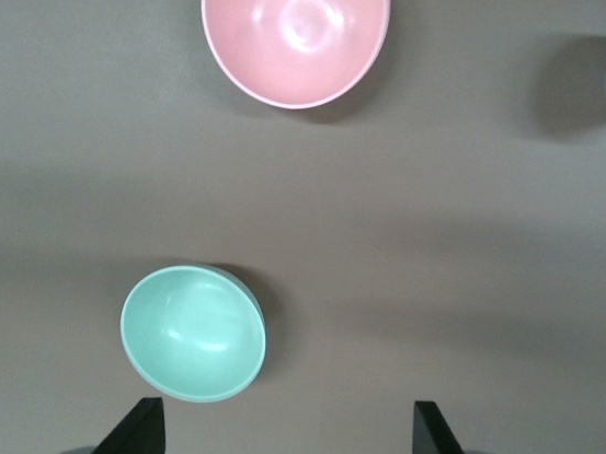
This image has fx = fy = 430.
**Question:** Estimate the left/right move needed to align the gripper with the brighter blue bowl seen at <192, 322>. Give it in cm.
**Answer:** left 11.8 cm

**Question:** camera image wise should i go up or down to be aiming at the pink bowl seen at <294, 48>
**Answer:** up

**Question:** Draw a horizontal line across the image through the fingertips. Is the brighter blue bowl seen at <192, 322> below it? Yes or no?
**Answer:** no

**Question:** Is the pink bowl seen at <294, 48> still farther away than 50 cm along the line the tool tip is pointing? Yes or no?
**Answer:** no

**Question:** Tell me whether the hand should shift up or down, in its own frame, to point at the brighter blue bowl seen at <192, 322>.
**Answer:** down

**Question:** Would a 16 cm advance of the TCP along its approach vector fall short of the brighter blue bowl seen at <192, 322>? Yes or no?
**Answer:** yes

